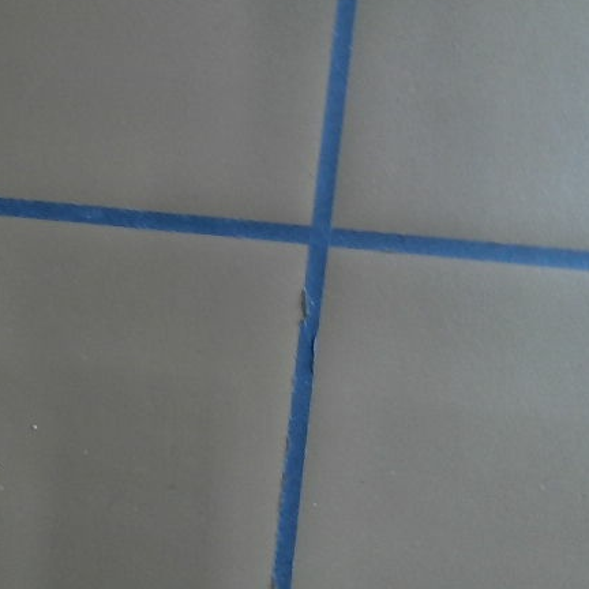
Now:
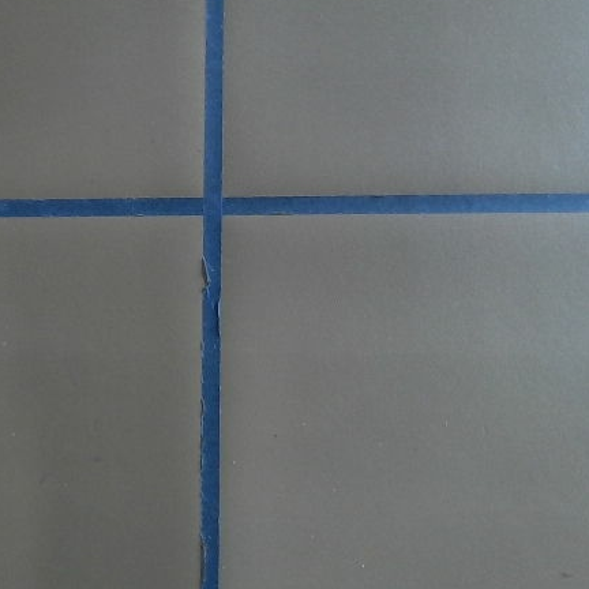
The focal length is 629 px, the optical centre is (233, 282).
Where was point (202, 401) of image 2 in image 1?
[288, 439]
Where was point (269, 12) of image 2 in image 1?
[400, 36]
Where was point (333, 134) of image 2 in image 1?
[455, 173]
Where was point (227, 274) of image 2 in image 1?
[327, 309]
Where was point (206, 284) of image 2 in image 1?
[304, 316]
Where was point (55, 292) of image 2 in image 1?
[144, 309]
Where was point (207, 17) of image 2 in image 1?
[334, 33]
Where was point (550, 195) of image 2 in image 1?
out of view
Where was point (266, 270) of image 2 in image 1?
[369, 309]
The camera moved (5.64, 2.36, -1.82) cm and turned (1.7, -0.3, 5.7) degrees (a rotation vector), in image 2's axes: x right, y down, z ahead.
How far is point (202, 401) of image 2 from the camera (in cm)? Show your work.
Same point in image 1: (288, 439)
Lens distortion: small
Without the rotation = (288, 439) rotated by (-1.7, 0.3, -5.7) degrees = (308, 453)
Disparity in x = 308 - 202 = 106 px
Pixels from centre = 308 - 233 = 75 px
Depth = (focal length * move right - pixels from centre * move ahead) / disparity = (629 * 5.64 - 75 * (-1.82)) / 106 = (3547.56 - (-136.5)) / 106 = 3684.06 / 106 = 34.8 cm
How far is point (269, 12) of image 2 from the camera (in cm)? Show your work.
Same point in image 1: (400, 36)
Lens distortion: small
Without the rotation = (400, 36) rotated by (-1.7, 0.3, -5.7) degrees = (377, 42)
Disparity in x = 377 - 269 = 108 px
Pixels from centre = 377 - 233 = 144 px
Depth = (focal length * move right - pixels from centre * move ahead) / disparity = (629 * 5.64 - 144 * (-1.82)) / 108 = (3547.56 - (-262.08)) / 108 = 3809.64 / 108 = 35.3 cm
